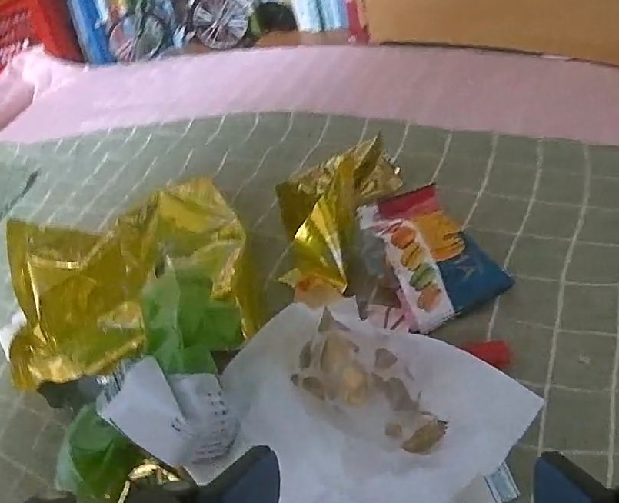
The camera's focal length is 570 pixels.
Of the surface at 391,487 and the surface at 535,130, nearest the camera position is the surface at 391,487.
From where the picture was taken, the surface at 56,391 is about 26.4 centimeters away.
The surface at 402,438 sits 19.9 centimeters from the camera.
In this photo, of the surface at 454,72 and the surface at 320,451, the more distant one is the surface at 454,72.
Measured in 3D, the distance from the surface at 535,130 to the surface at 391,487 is 26.4 centimeters.
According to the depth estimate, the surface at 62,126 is 53.8 centimeters from the camera.
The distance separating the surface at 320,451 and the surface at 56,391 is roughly 14.8 centimeters.
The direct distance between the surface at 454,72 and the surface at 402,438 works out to 32.0 centimeters.
